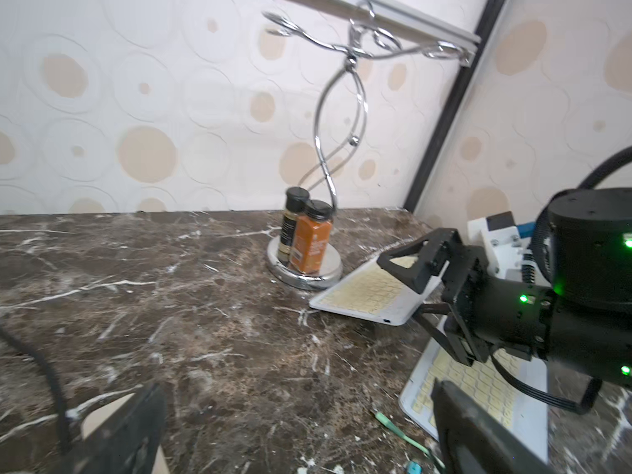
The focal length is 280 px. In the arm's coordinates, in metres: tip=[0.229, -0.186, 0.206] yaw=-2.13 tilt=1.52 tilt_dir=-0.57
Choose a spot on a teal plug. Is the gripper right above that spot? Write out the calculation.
Teal plug: at (412, 469)
Going straight down, the gripper lands: below the picture
Offset right in the picture ≈ 0.159 m
Offset up in the picture ≈ 0.074 m
Picture right, in the arm's axes = (cos(yaw), sin(yaw)) = (cos(-2.13), sin(-2.13)) = (-0.531, -0.848)
Picture up, in the arm's axes = (-sin(yaw), cos(yaw)) = (0.848, -0.531)
Move = offset right × picture right + offset up × picture up = 0.159 × (-0.531, -0.848) + 0.074 × (0.848, -0.531) = (-0.022, -0.174) m
Target = tip + move = (0.229, -0.186) + (-0.022, -0.174) = (0.207, -0.360) m
Distance to move = √((-0.022)² + (-0.174)²) = 0.175 m
Lined up (within 0.02 m)? 0.175 ≥ 0.02, so no
